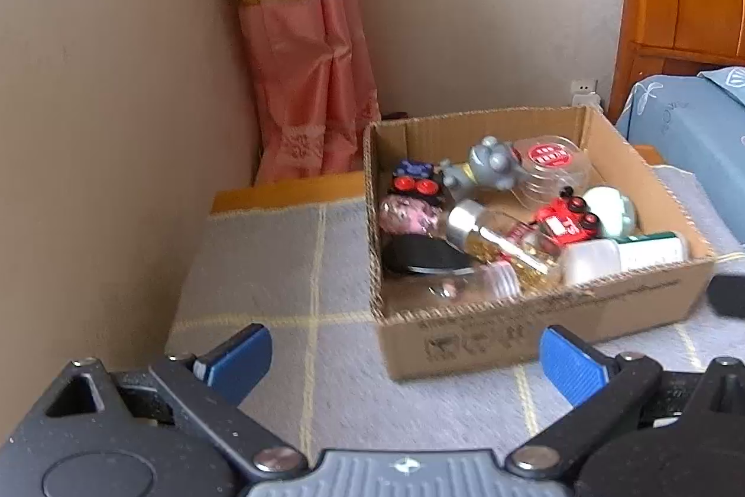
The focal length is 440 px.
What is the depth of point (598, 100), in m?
1.177
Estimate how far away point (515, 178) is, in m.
0.387
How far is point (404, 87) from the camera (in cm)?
116.8
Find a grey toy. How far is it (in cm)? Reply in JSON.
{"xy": [492, 165], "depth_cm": 38.2}
